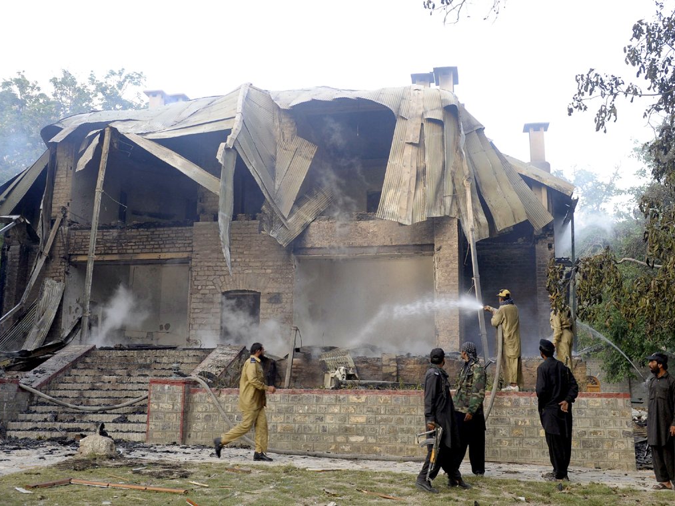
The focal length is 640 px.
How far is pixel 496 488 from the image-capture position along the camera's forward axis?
697cm

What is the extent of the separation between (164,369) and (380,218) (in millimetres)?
6300

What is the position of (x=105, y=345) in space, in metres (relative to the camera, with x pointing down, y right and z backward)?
(2.90, -7.28, -19.90)

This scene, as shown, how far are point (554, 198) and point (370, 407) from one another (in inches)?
530

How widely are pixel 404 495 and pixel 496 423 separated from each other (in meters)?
3.19

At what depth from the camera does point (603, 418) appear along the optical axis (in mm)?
9075

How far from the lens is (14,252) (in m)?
20.3

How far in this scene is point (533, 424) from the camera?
9198 millimetres

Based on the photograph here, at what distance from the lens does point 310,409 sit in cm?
984

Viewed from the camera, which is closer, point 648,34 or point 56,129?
point 648,34

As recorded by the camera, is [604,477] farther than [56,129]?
No

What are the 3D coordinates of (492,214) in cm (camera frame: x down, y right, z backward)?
(-100, 399, -1657)

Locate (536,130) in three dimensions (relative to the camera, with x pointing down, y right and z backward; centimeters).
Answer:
(-527, 856, -2786)

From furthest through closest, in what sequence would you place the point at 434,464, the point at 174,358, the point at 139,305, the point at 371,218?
the point at 139,305 > the point at 371,218 > the point at 174,358 > the point at 434,464

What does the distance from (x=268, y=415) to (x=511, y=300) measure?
4.21 metres

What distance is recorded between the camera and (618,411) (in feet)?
29.7

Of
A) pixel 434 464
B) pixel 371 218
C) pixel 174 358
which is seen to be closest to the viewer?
pixel 434 464

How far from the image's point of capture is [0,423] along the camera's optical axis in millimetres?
10883

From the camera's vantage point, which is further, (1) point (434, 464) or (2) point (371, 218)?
(2) point (371, 218)

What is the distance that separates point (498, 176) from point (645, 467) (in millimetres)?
9545

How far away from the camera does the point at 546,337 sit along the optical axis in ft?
62.9

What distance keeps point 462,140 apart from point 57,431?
11.4m

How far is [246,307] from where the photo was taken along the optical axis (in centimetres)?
1826
